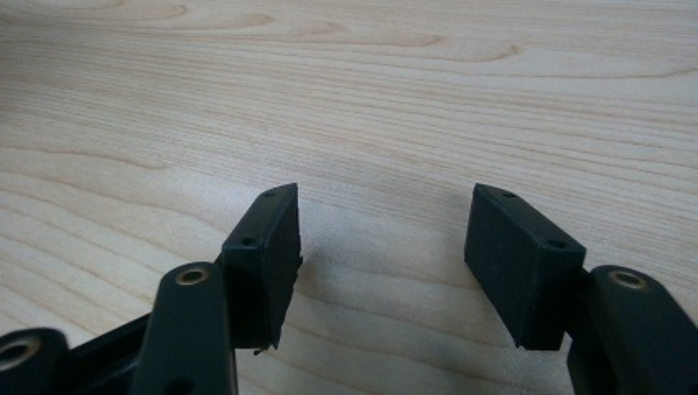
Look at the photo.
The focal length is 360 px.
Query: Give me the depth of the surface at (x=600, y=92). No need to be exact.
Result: 14 cm
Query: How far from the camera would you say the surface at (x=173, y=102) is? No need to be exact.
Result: 15 cm
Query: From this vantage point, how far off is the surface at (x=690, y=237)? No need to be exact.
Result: 11 cm
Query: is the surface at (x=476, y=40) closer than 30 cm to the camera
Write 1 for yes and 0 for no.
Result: 1
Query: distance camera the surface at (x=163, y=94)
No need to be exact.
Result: 16 cm
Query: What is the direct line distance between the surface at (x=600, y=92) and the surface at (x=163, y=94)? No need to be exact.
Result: 18 cm
